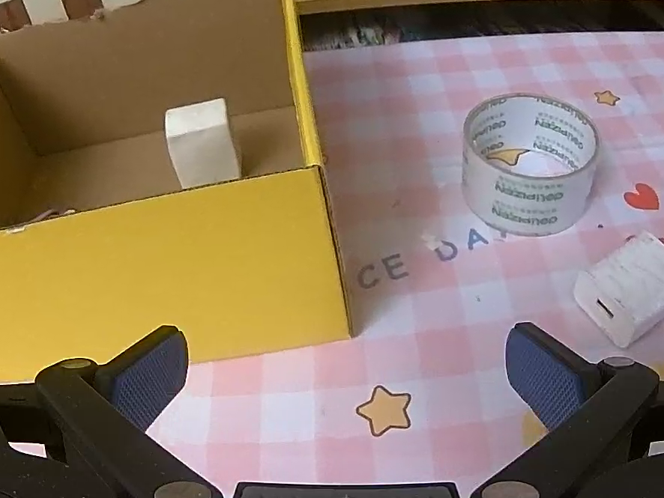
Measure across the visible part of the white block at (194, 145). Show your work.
True size ≈ 4.2 cm
Edge pixels: (168, 151), (232, 137)
Size in pixels = √((232 - 168)² + (151 - 137)²) = 66 px
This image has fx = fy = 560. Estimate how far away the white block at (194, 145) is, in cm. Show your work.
Distance from the camera = focal length · true size / size in pixels = 560 · 4.2 / 66 = 35.6 cm
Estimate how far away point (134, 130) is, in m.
0.416
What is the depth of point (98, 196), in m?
0.376
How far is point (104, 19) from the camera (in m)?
0.348
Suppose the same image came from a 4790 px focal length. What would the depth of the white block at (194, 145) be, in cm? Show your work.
Distance from the camera = focal length · true size / size in pixels = 4790 · 4.2 / 66 = 304.8 cm
